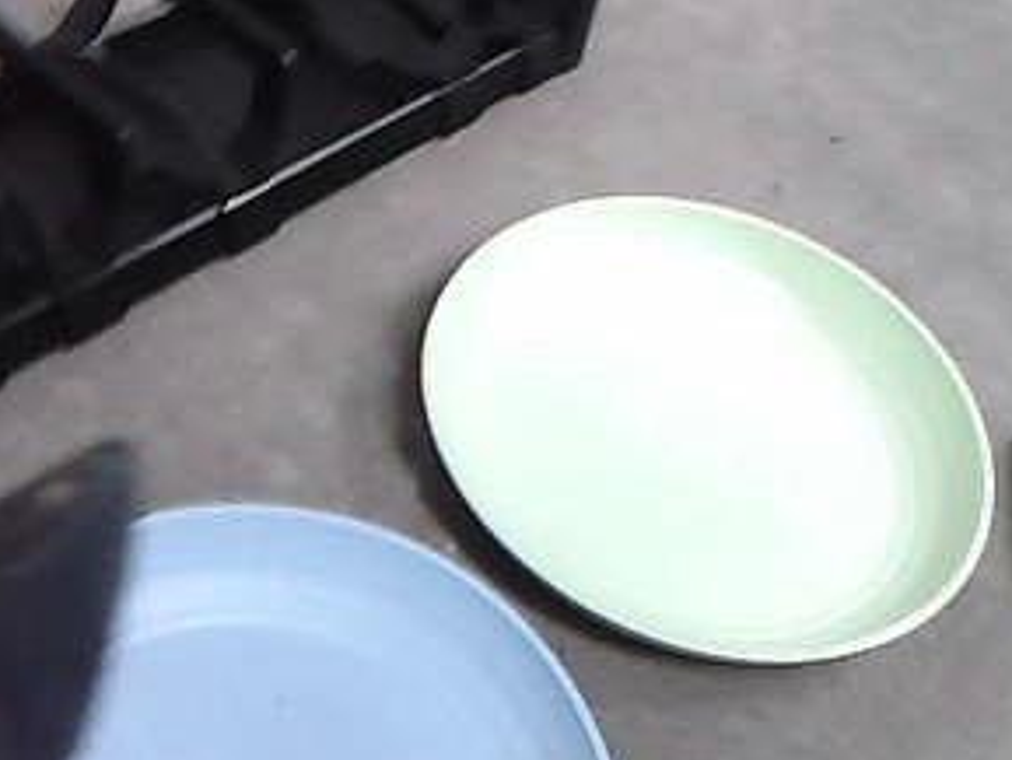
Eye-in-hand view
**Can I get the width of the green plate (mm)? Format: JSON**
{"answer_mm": 200}

